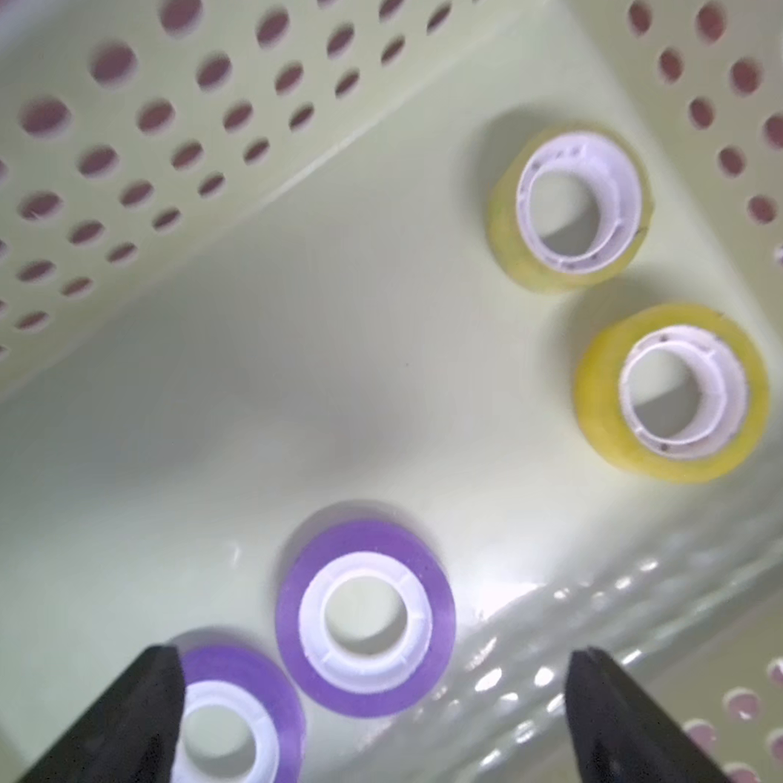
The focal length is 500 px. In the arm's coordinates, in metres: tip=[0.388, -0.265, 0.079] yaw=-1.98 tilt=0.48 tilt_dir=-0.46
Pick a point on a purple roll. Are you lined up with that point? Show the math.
Purple roll: pixel (365, 616)
Going straight down, the gripper lands at: (373, 552)
Offset right in the image ~ -0.002 m
Offset up in the image ~ -0.020 m
Image right, in the arm's axes = (cos(yaw), sin(yaw)) = (cos(-1.98), sin(-1.98)) = (-0.398, -0.917)
Image up, in the arm's axes = (-sin(yaw), cos(yaw)) = (0.917, -0.398)
Move = offset right * image right + offset up * image up = -0.002 * (-0.398, -0.917) + (-0.020) * (0.917, -0.398) = (-0.018, 0.010) m
Goal = tip + move = (0.388, -0.265) + (-0.018, 0.010) = (0.370, -0.255) m
Length of the move = sqrt((-0.018)**2 + 0.010**2) = 0.021 m
Lined up (within 0.02 m)? 0.021 >= 0.02, so no
